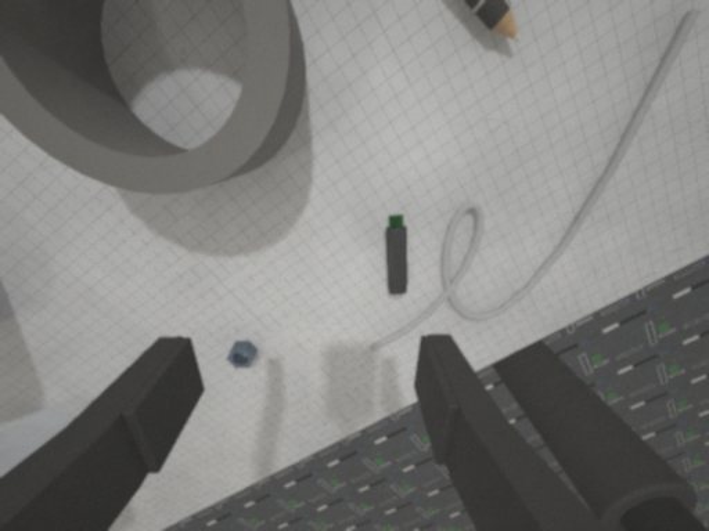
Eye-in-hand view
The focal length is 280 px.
the spot at pixel column 688, row 140 to the plug at column 396, row 255 straight line: 0.17 meters.
measured depth of the nut at column 241, row 358: 0.19 meters.
farther one between the plug at column 396, row 255 and the spot at pixel column 611, row 328: The spot at pixel column 611, row 328.
z offset the spot at pixel column 399, row 443 from the spot at pixel column 668, row 208: 1.26 meters.
the spot at pixel column 128, row 161 depth estimate: 0.10 meters.
true distance the spot at pixel column 399, row 443 to the nut at column 241, row 358: 1.52 meters.
the spot at pixel column 688, row 140 depth estimate: 0.15 meters.
true distance the spot at pixel column 128, row 161 to the spot at pixel column 92, row 299: 0.12 meters.
